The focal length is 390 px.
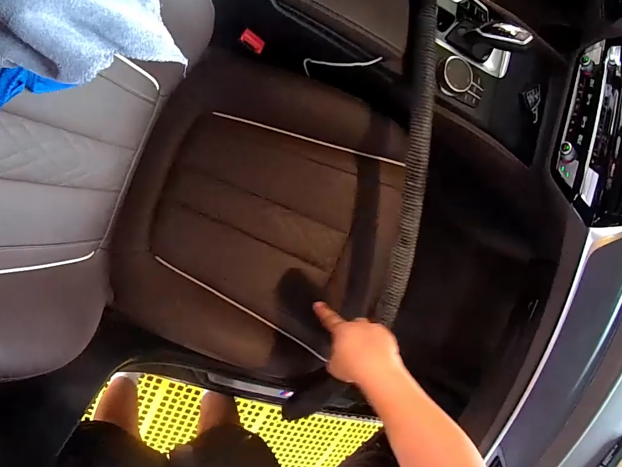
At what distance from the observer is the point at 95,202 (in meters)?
0.485

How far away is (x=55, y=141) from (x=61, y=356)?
26.6 centimetres

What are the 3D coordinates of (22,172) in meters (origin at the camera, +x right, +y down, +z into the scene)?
(-0.320, -0.068, 0.340)

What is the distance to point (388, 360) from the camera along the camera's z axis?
44.7 centimetres

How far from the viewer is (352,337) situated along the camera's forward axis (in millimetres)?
485

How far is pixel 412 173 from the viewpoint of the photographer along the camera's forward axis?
52.3cm

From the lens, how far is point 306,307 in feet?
2.205

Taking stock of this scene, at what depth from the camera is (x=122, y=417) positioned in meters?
0.758

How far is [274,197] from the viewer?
0.638m

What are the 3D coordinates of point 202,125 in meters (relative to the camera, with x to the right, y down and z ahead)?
(-0.178, -0.182, 0.613)

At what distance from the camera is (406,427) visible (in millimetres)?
383

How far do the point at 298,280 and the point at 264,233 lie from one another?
102mm

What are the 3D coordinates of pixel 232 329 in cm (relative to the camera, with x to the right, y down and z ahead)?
(-13.3, 16.9, 65.1)

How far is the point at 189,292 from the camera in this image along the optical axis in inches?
25.41

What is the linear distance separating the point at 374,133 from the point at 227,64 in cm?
27.1
